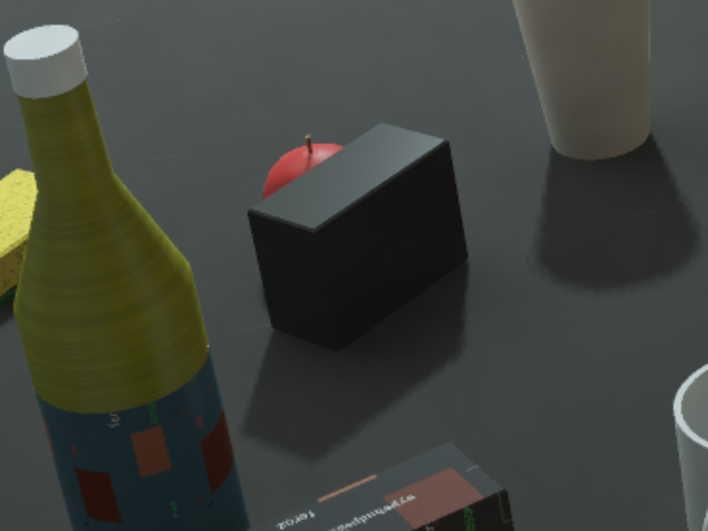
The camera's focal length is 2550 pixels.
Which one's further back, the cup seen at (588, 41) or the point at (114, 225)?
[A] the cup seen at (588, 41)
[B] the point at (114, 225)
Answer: A
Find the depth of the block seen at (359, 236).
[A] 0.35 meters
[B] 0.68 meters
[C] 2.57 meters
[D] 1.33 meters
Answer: D
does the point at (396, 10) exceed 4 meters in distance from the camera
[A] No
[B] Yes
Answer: A
